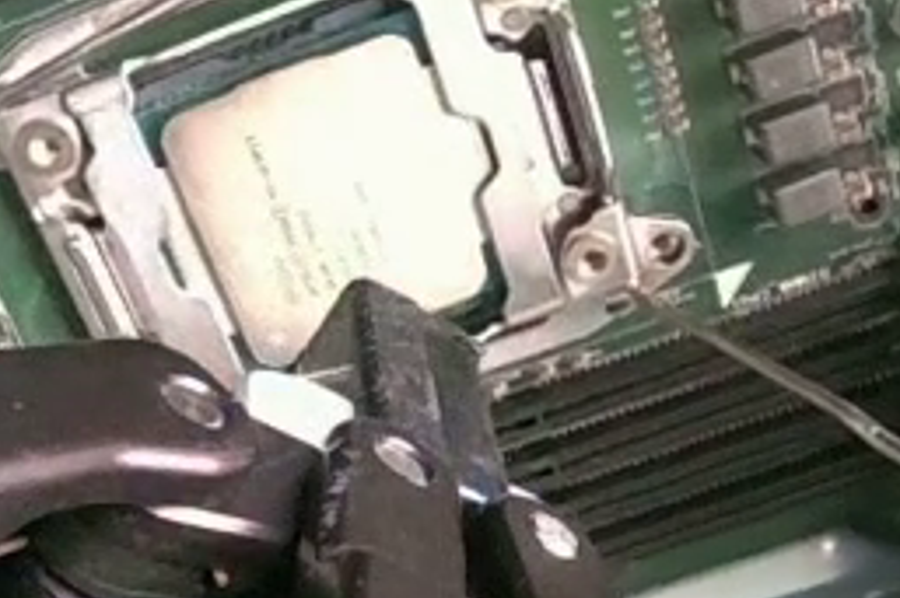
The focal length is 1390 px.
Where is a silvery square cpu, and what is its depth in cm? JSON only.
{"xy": [316, 204], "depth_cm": 20.7}
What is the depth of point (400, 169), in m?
0.206
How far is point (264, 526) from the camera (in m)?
0.114
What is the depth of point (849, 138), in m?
0.213
